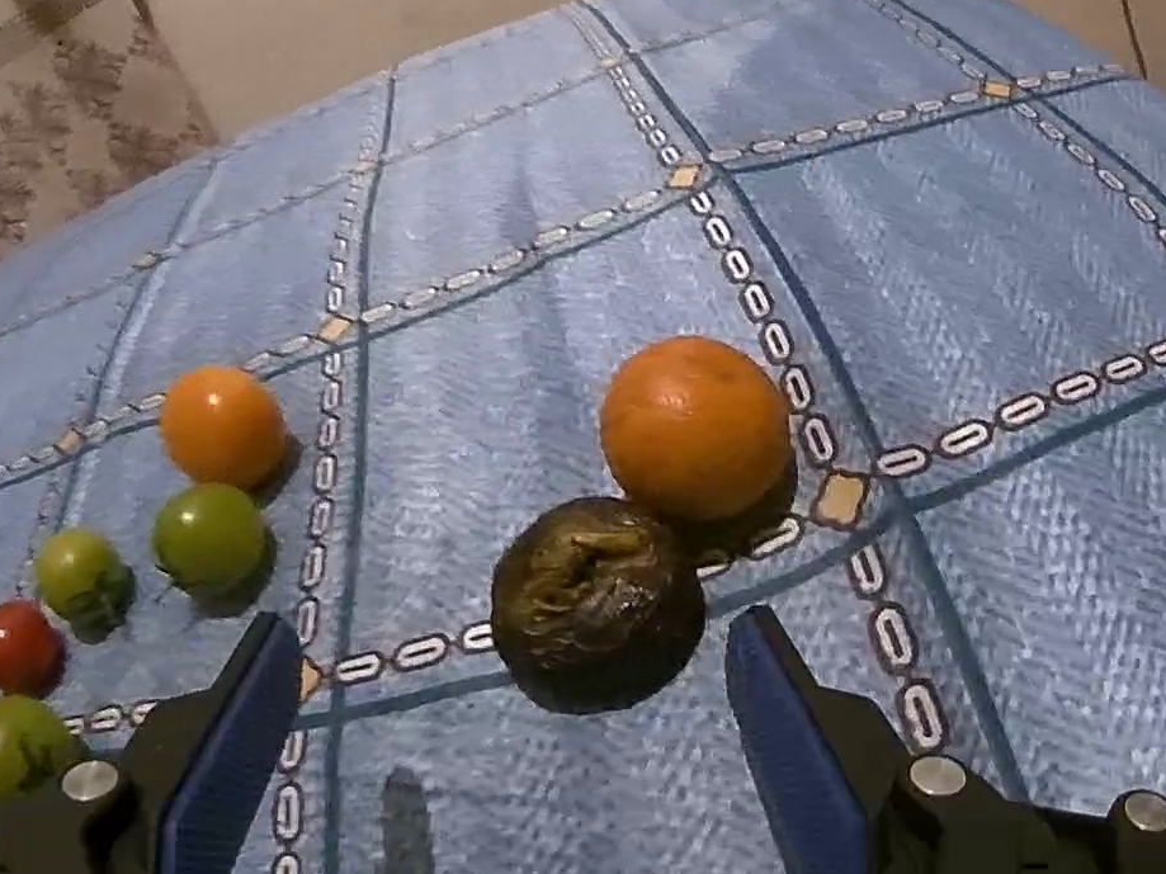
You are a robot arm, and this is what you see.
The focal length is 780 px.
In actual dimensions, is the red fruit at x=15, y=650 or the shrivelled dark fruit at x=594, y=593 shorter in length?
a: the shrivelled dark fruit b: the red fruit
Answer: b
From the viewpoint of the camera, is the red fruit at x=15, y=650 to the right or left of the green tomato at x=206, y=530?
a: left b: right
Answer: a
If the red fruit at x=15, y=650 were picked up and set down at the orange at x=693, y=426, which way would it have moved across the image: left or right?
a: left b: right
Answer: b
